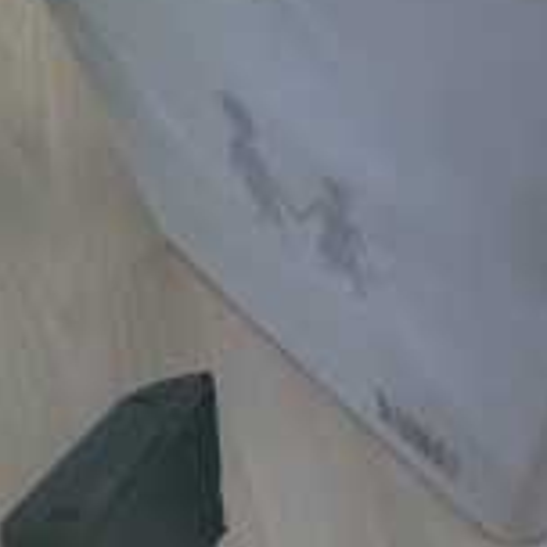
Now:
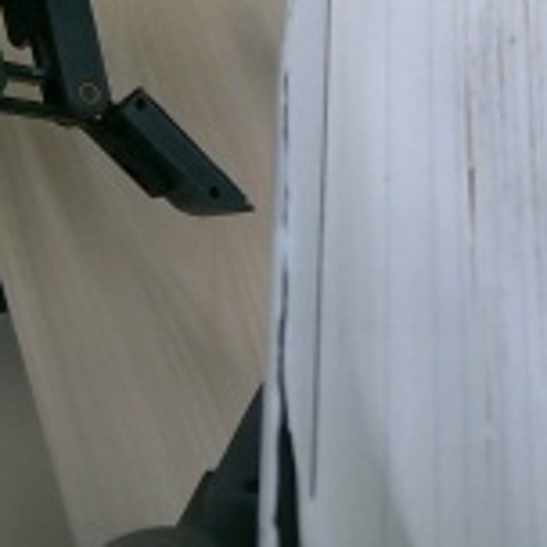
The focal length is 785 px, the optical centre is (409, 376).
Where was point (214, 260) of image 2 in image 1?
[87, 256]
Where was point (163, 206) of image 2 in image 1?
[39, 198]
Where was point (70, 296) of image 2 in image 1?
out of view
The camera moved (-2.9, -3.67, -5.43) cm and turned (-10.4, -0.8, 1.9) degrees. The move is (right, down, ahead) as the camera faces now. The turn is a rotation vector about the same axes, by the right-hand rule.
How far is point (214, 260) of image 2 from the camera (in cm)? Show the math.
Same point in image 1: (87, 256)
Lens distortion: small
Corrected for the turn = (87, 256) rotated by (10.4, 0.8, -1.9) degrees = (79, 117)
Disparity in y = 117 − 260 = -143 px
Pixels from centre = 117 − 376 = -259 px
Depth = (focal length × move down − pixels from centre × move ahead) / disparity = (785 × (-3.67) − (-259) × (-5.43)) / (-143) = (-2880.95 − 1406.37) / (-143) = -4287.32 / (-143) = 30.0 cm
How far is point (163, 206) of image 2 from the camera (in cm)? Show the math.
Same point in image 1: (39, 198)
Lens distortion: small
Corrected for the turn = (39, 198) rotated by (10.4, 0.8, -1.9) degrees = (23, 55)
Disparity in y = 55 − 206 = -151 px
Pixels from centre = 55 − 376 = -321 px
Depth = (focal length × move down − pixels from centre × move ahead) / disparity = (785 × (-3.67) − (-321) × (-5.43)) / (-151) = (-2880.95 − 1743.03) / (-151) = -4623.98 / (-151) = 30.6 cm
